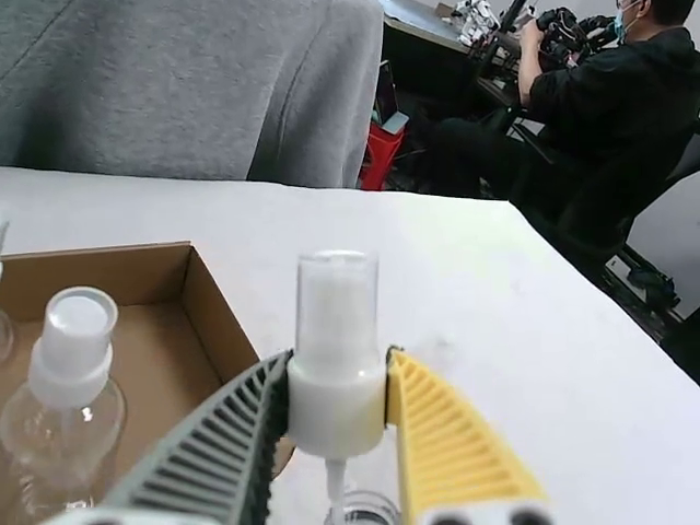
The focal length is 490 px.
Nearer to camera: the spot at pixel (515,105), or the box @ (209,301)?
The box @ (209,301), by the look of it.
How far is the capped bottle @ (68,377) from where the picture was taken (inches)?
6.3 in from the camera.
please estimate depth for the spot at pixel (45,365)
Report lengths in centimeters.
About 15.7 cm.
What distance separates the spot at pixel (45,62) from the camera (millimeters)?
390 mm.
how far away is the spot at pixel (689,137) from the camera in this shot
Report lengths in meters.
I'd estimate 1.726 m.
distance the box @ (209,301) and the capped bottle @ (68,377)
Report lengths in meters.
My estimate is 0.170 m.
